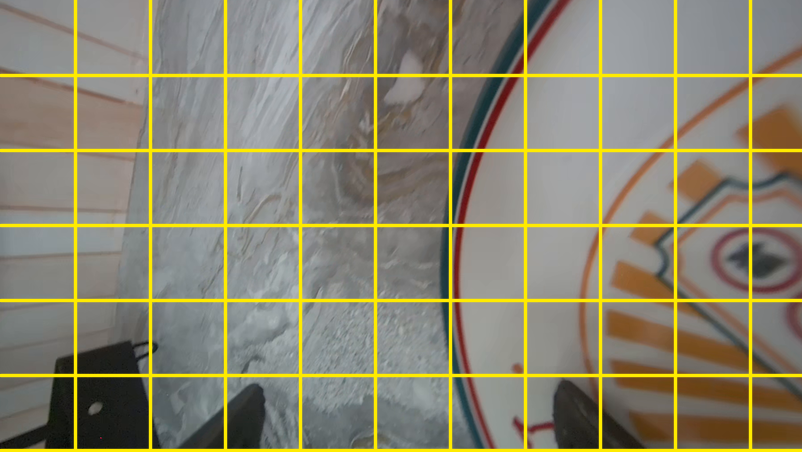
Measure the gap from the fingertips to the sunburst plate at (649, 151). 9.7 centimeters.
